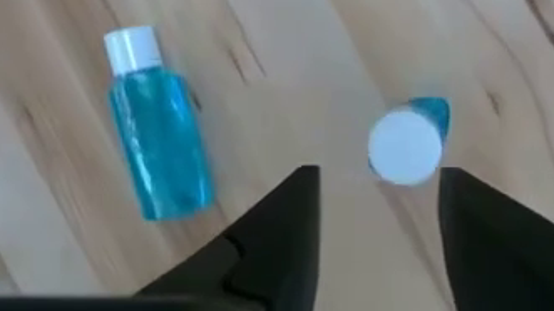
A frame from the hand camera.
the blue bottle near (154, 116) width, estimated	3.7cm
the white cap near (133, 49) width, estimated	2.3cm
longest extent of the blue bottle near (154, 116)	9.0cm
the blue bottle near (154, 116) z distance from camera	25.1cm
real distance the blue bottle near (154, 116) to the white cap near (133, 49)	3.2cm
